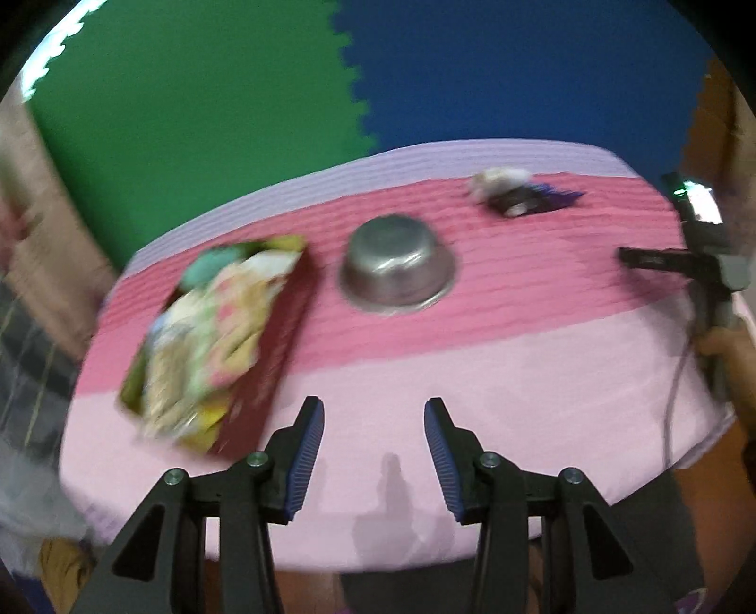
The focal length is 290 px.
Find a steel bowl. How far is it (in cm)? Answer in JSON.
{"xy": [397, 267], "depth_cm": 24.9}
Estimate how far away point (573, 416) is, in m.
0.172
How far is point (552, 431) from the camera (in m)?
0.171
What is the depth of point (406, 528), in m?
0.158
